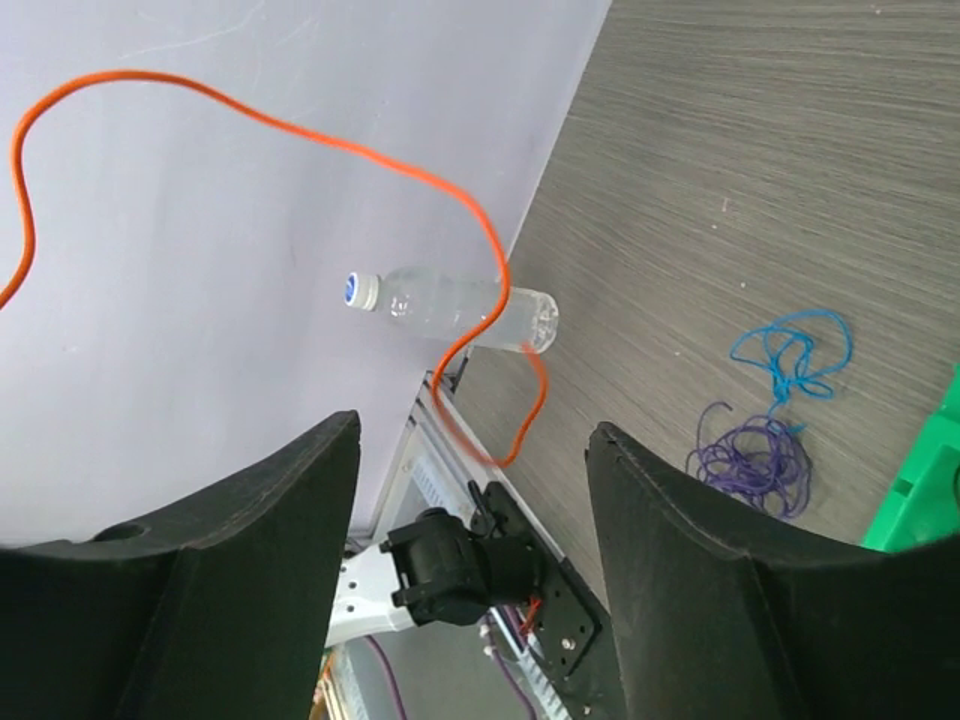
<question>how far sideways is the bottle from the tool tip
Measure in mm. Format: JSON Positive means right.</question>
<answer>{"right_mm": -38}</answer>
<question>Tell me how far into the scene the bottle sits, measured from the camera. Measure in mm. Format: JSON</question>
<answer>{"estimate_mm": 526}</answer>
